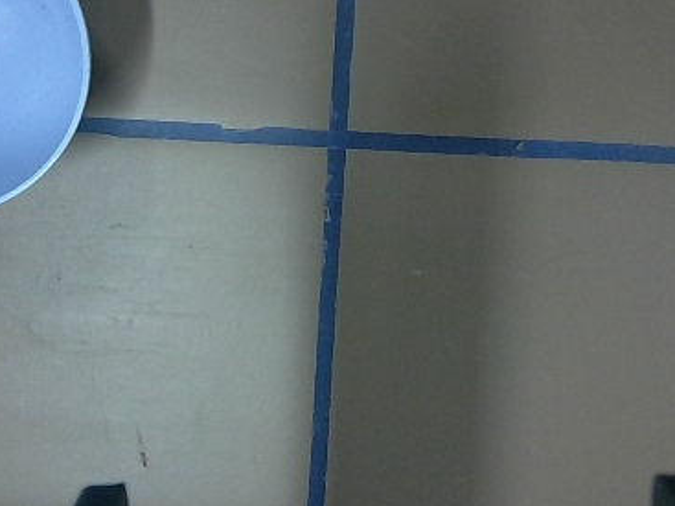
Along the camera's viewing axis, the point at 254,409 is 20 in out.
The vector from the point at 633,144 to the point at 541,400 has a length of 6 in.
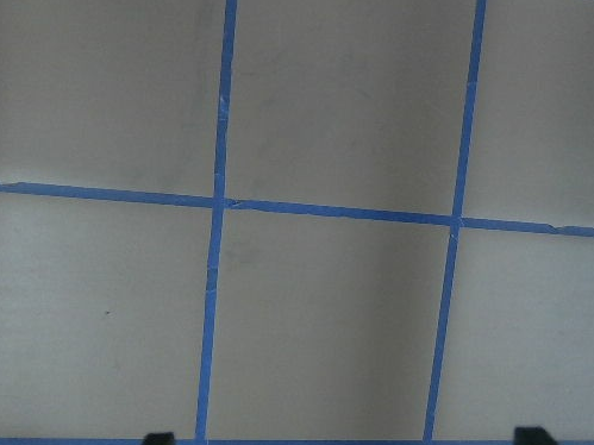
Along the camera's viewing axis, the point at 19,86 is 19 in out.
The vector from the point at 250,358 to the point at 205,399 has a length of 2 in.
